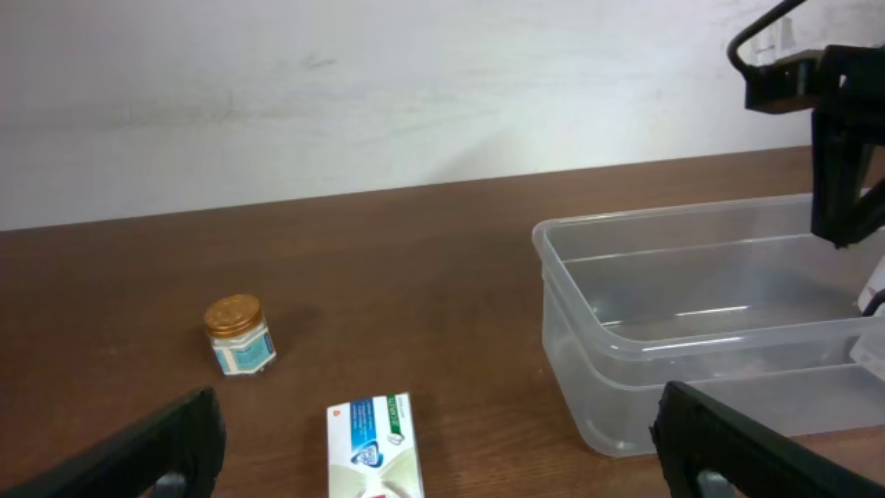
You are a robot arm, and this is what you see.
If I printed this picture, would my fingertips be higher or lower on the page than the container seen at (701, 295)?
lower
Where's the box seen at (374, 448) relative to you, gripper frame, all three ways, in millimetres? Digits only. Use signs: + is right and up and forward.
-39, -136, 104
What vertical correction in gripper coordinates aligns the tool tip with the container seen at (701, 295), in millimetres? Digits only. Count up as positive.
-110
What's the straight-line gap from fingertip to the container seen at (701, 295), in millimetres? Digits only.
318
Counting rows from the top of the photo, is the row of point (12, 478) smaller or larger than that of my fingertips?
larger
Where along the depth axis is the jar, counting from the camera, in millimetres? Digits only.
317
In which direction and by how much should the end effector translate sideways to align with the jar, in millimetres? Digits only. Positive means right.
-146
